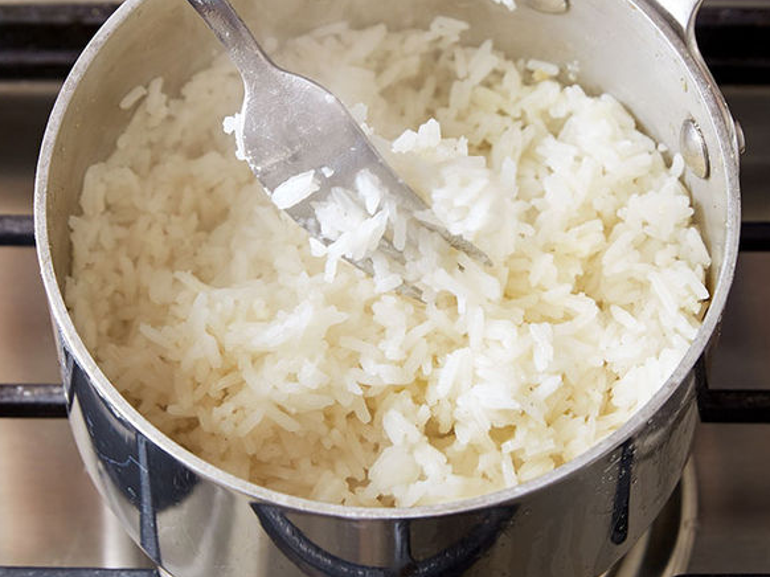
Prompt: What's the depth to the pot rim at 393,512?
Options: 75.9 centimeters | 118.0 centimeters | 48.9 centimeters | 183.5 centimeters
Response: 48.9 centimeters

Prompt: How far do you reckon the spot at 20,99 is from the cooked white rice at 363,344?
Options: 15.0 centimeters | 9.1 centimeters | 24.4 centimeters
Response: 15.0 centimeters

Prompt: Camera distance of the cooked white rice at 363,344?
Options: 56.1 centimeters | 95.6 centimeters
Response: 56.1 centimeters

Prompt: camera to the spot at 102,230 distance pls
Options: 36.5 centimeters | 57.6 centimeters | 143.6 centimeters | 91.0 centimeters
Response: 57.6 centimeters

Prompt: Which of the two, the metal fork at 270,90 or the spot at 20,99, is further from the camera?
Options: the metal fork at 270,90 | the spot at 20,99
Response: the spot at 20,99

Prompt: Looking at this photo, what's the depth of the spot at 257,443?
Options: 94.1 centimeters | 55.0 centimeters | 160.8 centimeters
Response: 55.0 centimeters

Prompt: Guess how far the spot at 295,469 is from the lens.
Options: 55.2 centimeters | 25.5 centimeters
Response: 55.2 centimeters

